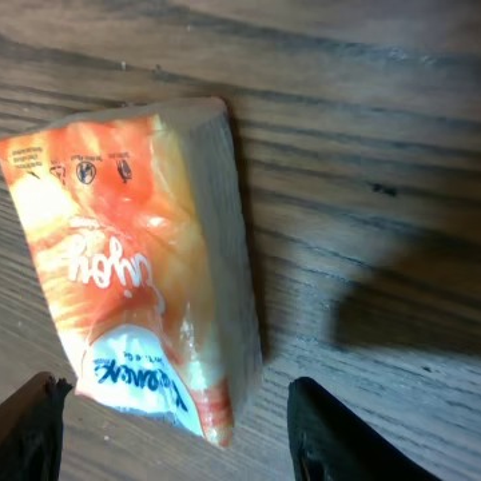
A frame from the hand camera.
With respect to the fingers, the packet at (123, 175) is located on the left.
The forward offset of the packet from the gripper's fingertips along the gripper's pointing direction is 0.6 cm.
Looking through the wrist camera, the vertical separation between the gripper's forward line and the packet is 4.8 cm up.
